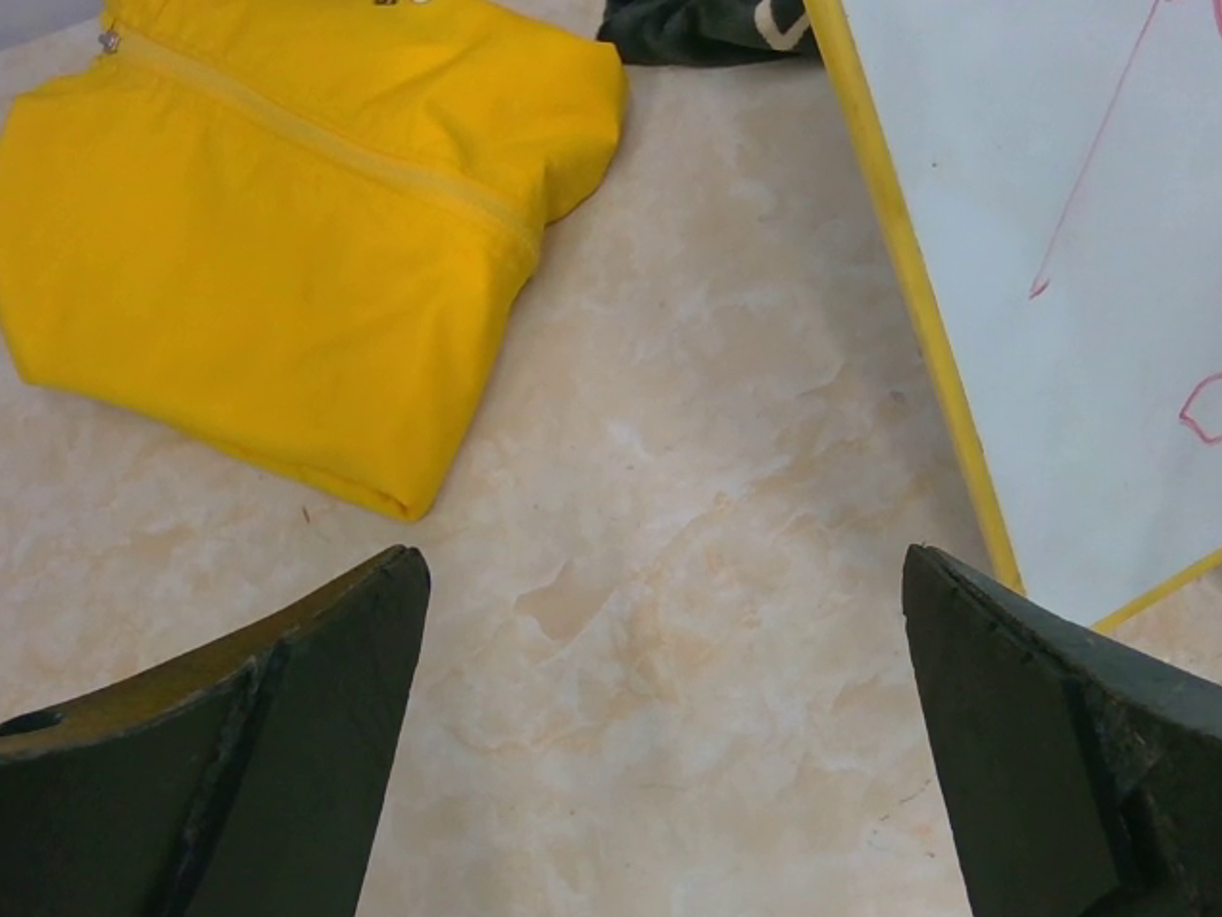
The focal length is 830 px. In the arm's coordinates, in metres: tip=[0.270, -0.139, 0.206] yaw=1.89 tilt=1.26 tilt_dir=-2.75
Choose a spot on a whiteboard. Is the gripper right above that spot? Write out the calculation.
Whiteboard: pixel (1167, 164)
Going straight down, the gripper lands at: (761, 690)
Offset right in the picture ≈ 0.119 m
Offset up in the picture ≈ 0.108 m
Picture right, in the arm's axes = (cos(yaw), sin(yaw)) = (cos(1.89), sin(1.89)) = (-0.314, 0.949)
Picture up, in the arm's axes = (-sin(yaw), cos(yaw)) = (-0.949, -0.314)
Move = offset right × picture right + offset up × picture up = 0.119 × (-0.314, 0.949) + 0.108 × (-0.949, -0.314) = (-0.140, 0.079) m
Goal = tip + move = (0.270, -0.139) + (-0.140, 0.079) = (0.130, -0.060) m
Distance to move = √((-0.140)² + 0.079²) = 0.161 m
Lined up (within 0.02 m)? 0.161 ≥ 0.02, so no
